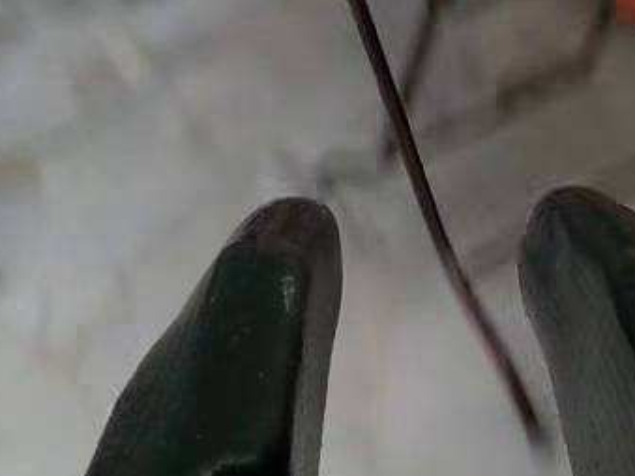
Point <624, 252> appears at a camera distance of 7.5 centimeters.
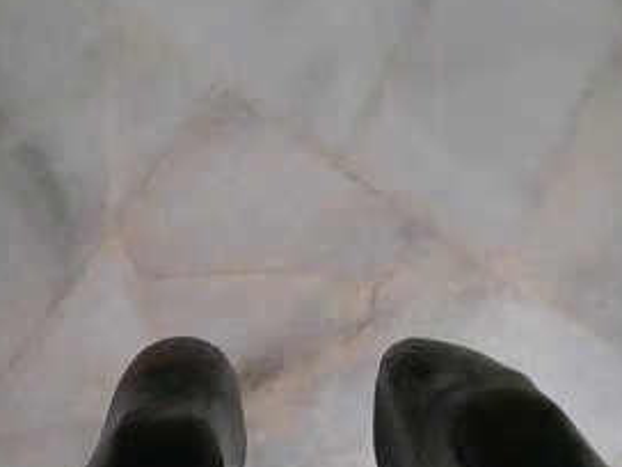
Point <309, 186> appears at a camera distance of 72.0 centimeters.
